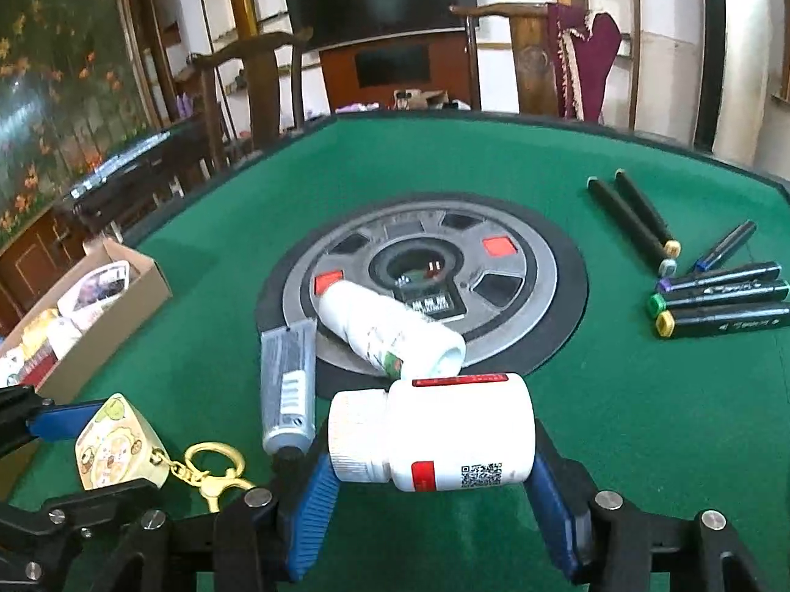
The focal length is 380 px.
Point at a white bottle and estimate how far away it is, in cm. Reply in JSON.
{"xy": [447, 433], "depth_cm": 9.4}
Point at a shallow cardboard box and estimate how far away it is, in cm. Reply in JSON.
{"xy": [148, 290], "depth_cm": 24.9}
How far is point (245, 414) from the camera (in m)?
0.184
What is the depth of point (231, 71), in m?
2.181
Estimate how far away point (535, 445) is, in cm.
9.7
